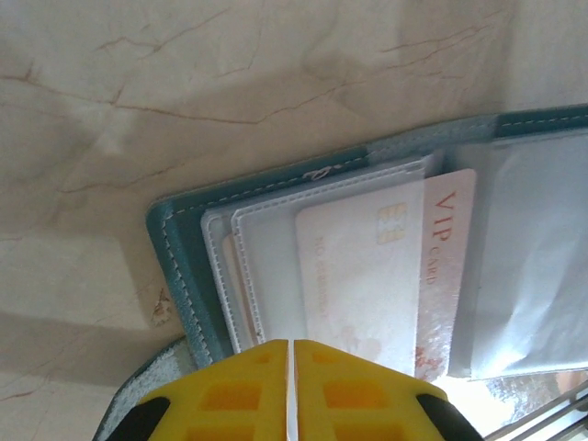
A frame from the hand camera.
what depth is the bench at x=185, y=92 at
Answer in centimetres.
Looks like 7.7 cm.

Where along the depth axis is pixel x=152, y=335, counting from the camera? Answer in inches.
Maybe 3.8 in.

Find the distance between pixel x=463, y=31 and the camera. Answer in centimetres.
It's 9.6 cm away.

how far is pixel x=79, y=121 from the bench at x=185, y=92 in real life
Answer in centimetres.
Best guess: 2.2 cm.

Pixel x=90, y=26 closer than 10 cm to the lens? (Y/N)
Y.

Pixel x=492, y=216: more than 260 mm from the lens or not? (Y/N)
N.

